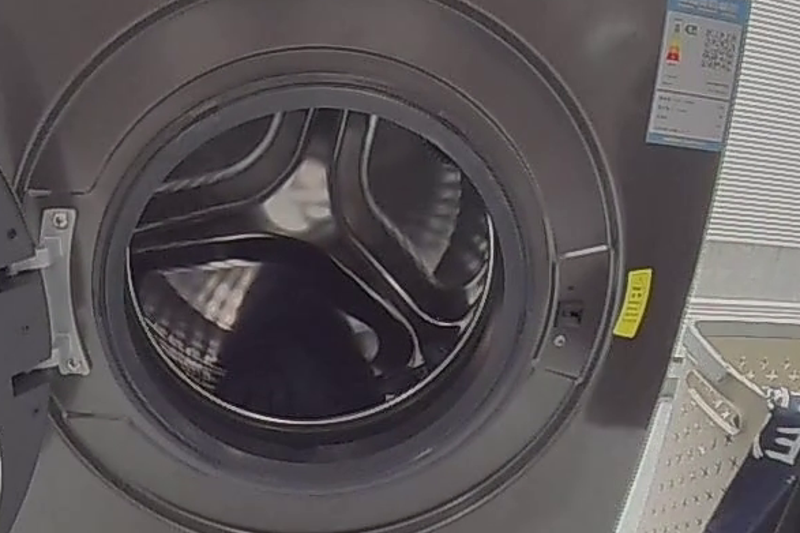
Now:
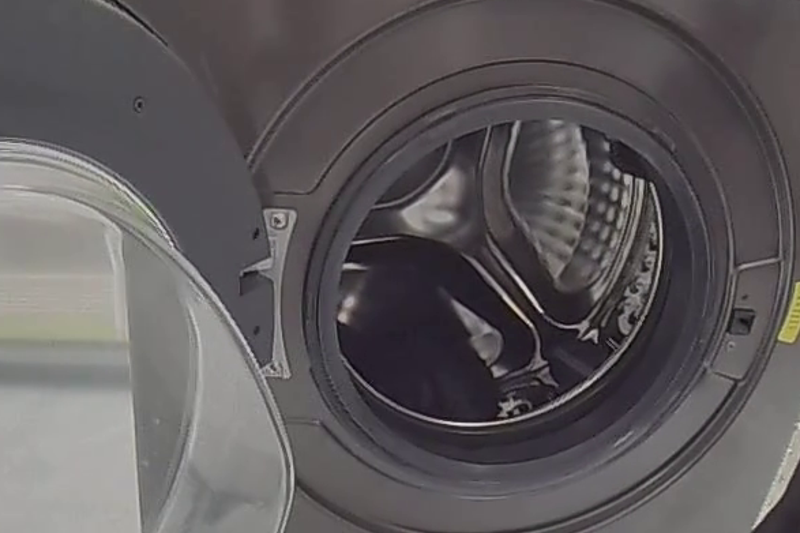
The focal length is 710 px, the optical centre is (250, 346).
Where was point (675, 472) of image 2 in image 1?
[512, 474]
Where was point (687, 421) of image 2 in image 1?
[520, 421]
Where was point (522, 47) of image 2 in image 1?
[288, 34]
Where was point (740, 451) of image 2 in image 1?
[586, 453]
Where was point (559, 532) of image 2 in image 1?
out of view
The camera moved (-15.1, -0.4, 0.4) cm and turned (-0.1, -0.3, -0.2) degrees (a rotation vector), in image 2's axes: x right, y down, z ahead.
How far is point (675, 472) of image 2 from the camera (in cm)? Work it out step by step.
In image 1: (512, 474)
Lens distortion: too large to triangulate
Depth by eye ~ 56.3 cm
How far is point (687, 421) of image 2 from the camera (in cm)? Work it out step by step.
In image 1: (520, 421)
Lens distortion: too large to triangulate
Depth by eye ~ 54.5 cm
